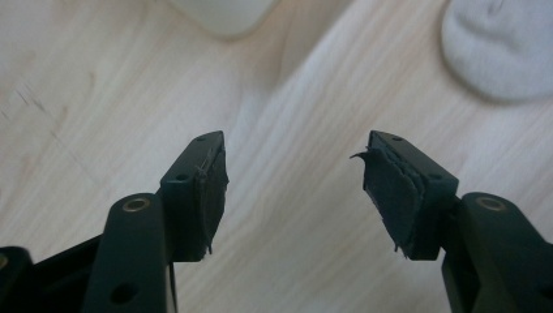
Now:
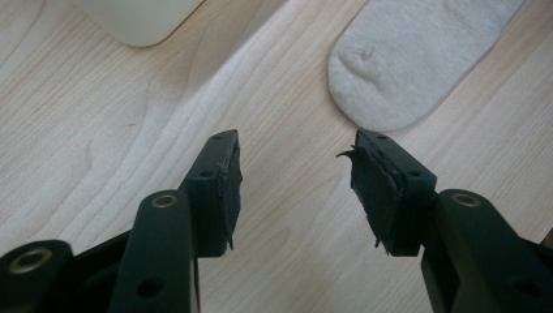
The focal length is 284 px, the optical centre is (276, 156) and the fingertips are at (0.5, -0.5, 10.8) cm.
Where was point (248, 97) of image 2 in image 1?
[347, 75]
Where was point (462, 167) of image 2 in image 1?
out of view
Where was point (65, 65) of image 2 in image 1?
[167, 65]
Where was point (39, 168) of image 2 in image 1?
[148, 163]
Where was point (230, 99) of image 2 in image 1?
[327, 80]
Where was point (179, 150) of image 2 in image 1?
[276, 138]
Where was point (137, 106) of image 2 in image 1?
[232, 97]
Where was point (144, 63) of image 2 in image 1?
[236, 54]
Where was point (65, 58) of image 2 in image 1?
[167, 58]
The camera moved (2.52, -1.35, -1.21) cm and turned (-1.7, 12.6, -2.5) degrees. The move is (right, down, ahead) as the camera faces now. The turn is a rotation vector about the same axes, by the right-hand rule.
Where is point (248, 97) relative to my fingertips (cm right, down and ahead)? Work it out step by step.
Same point in image 1: (347, 75)
Lens distortion: small
Without the rotation = (347, 75) rotated by (1.7, -12.6, 2.5) degrees = (287, 70)
Disparity in x = 287 - 248 = 39 px
Pixels from centre = 287 - 276 = 11 px
Depth = (focal length × move right - pixels from centre × move ahead) / disparity = (284 × 2.52 - 11 × (-1.21)) / 39 = (715.68 - (-13.31)) / 39 = 728.99 / 39 = 18.7 cm
Right of the camera = (x - centre x) × depth / focal length = (248 - 276) × 18.7 / 284 = -1.8 cm
Down from the camera = (y - centre y) × depth / focal length = (97 - 156) × 18.7 / 284 = -3.9 cm
Offset = (right, down, depth) - fingertips = (-1.8, -3.9, 18.7) - (0.5, -0.5, 10.8) = (-2.3, -3.4, 7.9) cm
Between the fingers? no
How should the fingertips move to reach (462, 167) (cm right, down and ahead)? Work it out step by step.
Same point in image 1: out of view, so can't triangulate
Estimated depth ≈ 18.6 cm
Right of the camera = (x - centre x) × depth / focal length = (462 - 276) × 18.6 / 284 = 12.2 cm
Down from the camera = (y - centre y) × depth / focal length = (167 - 156) × 18.6 / 284 = 0.7 cm
Offset = (right, down, depth) - fingertips = (12.2, 0.7, 18.6) - (0.5, -0.5, 10.8) = (11.7, 1.2, 7.8) cm
Between the fingers? no
